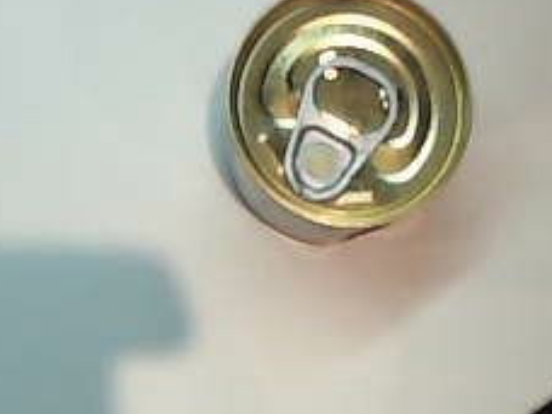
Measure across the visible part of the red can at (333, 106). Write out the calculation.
Physical size ≈ 5.3 cm
Endpoints: (254, 27), (425, 198)
Apparent size = √((425 - 254)² + (198 - 27)²) = 242 px
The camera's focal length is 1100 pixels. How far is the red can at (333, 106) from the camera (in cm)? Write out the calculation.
Distance = focal length · physical size / apparent size = 1100 · 5.3 / 242 = 24.1 cm
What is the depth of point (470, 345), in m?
0.279
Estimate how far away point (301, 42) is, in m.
0.241
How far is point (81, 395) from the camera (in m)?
0.267
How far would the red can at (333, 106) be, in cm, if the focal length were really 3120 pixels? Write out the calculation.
Distance = focal length · physical size / apparent size = 3120 · 5.3 / 242 = 68.3 cm
